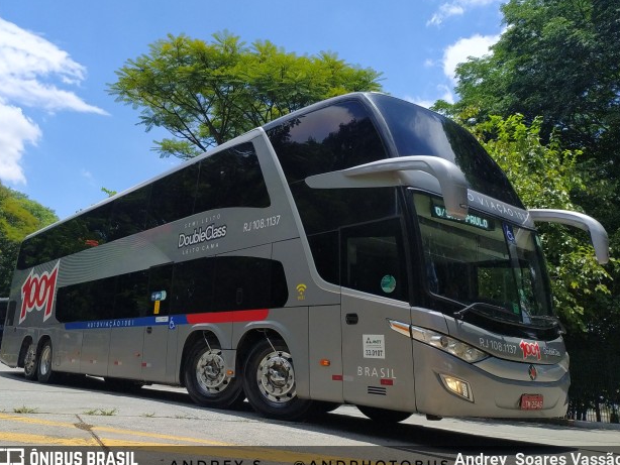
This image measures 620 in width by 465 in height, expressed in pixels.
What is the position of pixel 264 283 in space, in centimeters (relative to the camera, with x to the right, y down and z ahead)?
(-67, 75, 855)

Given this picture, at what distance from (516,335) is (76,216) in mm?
12063

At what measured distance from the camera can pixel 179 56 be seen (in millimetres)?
20709

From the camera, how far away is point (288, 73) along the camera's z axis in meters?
19.7

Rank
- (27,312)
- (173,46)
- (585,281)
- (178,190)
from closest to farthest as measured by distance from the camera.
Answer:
(178,190), (585,281), (27,312), (173,46)

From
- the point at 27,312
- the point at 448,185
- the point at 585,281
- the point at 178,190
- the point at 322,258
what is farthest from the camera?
the point at 27,312

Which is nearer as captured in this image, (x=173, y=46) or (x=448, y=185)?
(x=448, y=185)

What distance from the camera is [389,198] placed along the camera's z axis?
7.00 meters

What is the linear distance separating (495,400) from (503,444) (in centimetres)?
153

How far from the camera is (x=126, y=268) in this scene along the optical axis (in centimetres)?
1215

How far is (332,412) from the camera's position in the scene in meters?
10.8

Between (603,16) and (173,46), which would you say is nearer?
(603,16)

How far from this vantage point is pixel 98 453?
5.06 m

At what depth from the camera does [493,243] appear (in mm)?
7472

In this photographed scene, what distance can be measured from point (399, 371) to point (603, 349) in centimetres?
1101

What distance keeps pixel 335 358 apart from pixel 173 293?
4.22m

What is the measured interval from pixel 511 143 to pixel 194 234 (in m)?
8.98

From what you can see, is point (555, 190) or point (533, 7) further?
point (533, 7)

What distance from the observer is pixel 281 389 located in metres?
8.09

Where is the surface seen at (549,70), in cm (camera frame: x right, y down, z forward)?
(727, -493, 1791)

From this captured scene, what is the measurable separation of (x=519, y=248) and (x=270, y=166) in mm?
3733

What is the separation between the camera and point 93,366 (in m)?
12.7

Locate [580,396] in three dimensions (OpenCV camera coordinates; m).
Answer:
(6.95, 4.24, 15.16)
